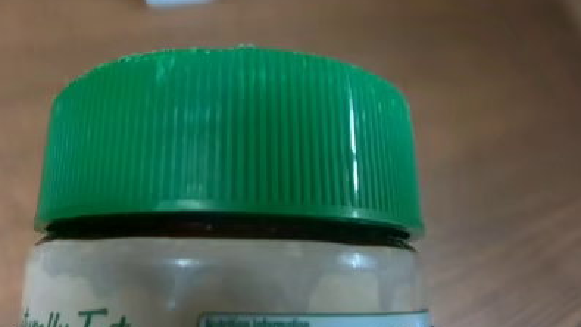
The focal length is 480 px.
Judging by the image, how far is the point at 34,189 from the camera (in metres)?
0.340

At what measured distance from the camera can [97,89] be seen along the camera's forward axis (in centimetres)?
6.6

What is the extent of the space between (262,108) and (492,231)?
579 mm

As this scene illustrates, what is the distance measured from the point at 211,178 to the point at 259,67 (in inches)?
0.67

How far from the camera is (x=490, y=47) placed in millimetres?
717

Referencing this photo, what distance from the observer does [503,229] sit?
0.599 m

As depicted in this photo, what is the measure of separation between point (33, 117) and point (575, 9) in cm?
89.8

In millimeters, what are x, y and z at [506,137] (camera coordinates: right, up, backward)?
(277, 33, -664)

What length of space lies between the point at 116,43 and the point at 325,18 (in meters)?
0.253

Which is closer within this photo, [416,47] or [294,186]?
[294,186]

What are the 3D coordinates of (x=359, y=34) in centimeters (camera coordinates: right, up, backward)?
(7.9, 15.2, -58.7)

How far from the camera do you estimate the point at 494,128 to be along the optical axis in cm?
65.8

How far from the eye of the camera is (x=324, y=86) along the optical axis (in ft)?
0.223

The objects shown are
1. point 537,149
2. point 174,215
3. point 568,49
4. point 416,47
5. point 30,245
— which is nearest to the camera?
point 174,215

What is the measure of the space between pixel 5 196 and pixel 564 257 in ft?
2.088

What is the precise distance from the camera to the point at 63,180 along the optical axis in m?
0.065

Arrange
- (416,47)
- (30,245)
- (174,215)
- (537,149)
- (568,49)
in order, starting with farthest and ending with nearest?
(568,49), (537,149), (416,47), (30,245), (174,215)

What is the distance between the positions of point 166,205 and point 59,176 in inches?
0.80

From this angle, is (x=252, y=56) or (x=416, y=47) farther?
(x=416, y=47)

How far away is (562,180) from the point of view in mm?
693

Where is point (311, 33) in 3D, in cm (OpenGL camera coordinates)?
(2.1, 14.5, -54.7)

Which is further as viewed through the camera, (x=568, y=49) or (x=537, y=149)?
(x=568, y=49)

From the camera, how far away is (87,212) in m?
0.061
